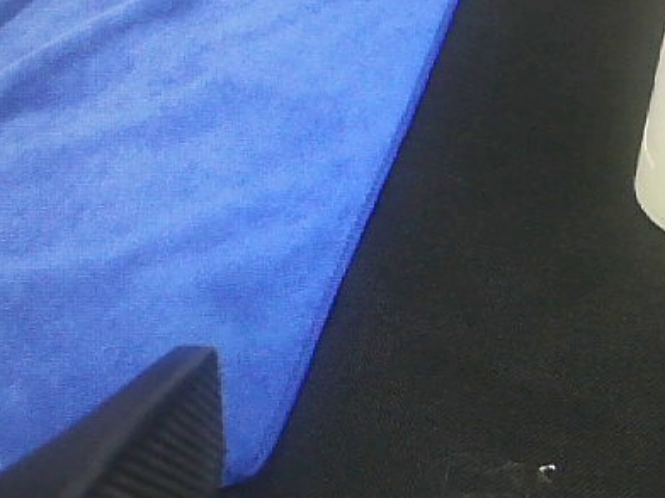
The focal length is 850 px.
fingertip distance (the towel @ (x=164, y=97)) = 39.5 centimetres
